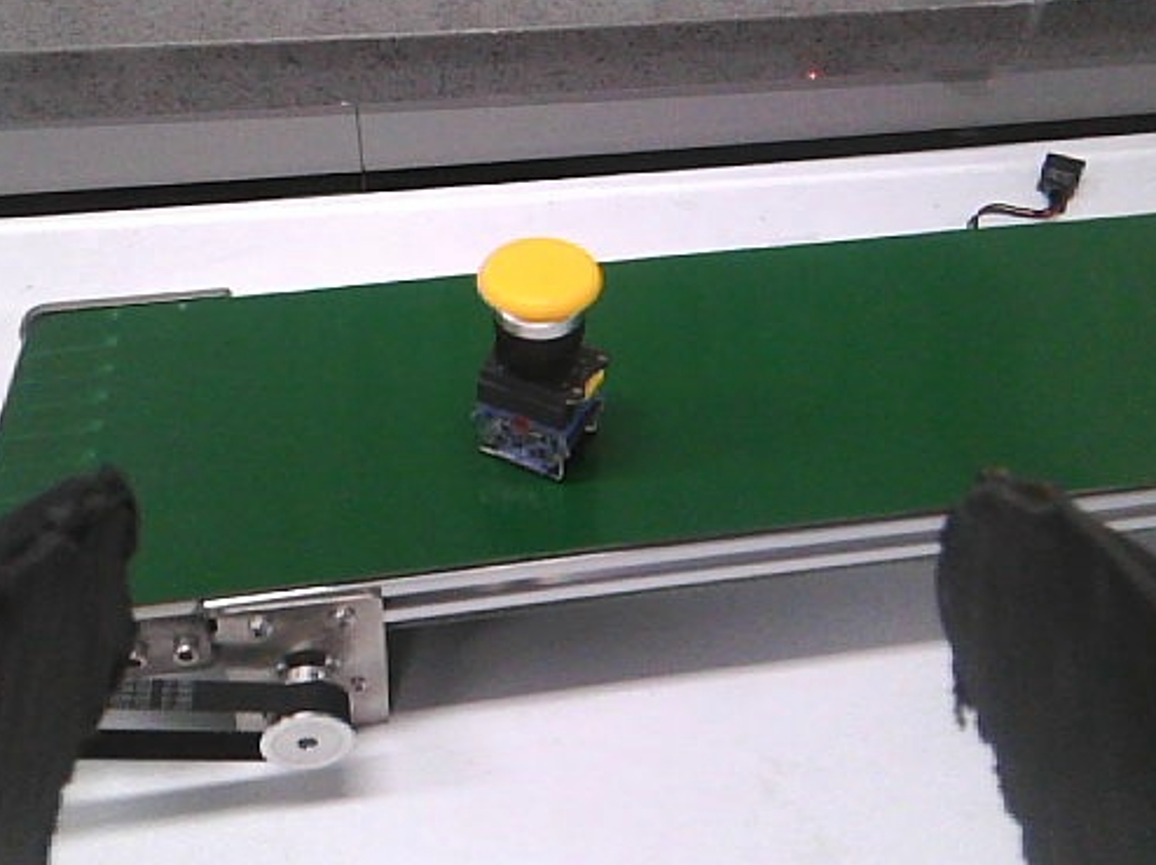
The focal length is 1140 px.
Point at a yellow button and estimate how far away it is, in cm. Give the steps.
Location: (534, 281)
Endpoints: (478, 280), (602, 280)
Size in the image = 602 - 478 = 124 px
True size ≈ 3.8 cm
Depth = focal length × true size / size in the image = 1140 × 3.8 / 124 = 34.9 cm
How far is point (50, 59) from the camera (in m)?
0.569
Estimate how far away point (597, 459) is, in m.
0.388
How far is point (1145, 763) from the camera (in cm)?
7.7
